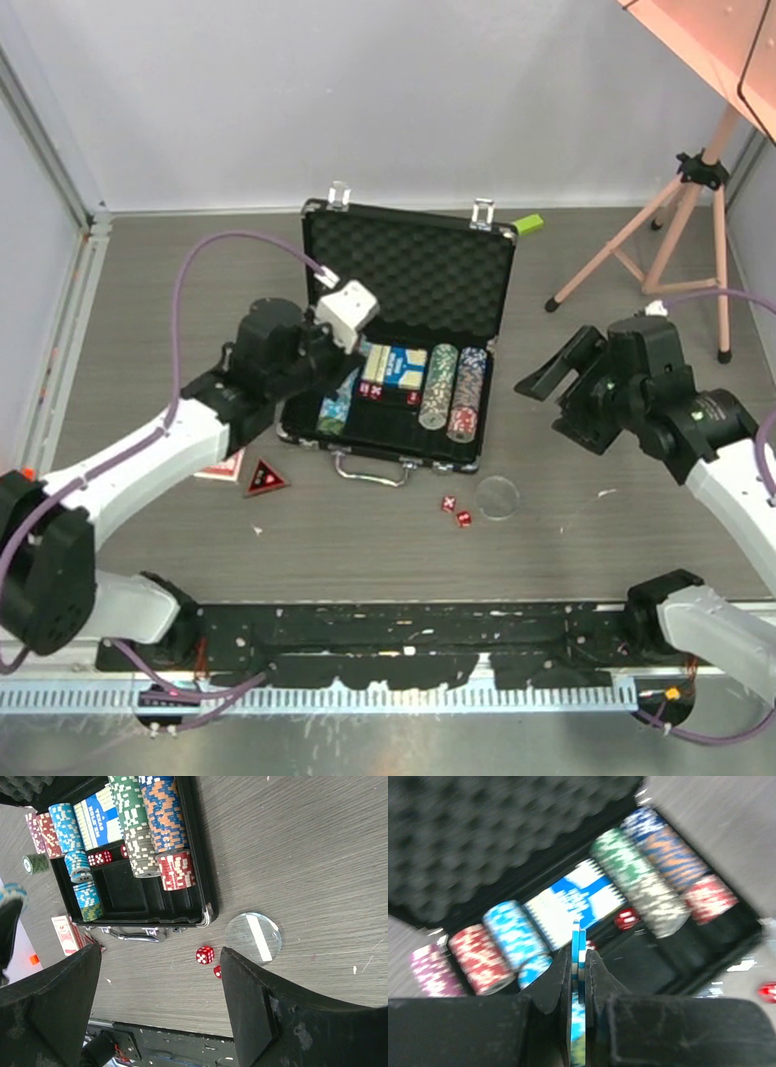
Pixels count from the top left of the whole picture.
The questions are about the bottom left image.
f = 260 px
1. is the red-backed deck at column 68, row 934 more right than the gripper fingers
No
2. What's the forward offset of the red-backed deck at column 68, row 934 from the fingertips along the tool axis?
About 24.5 centimetres, forward only.
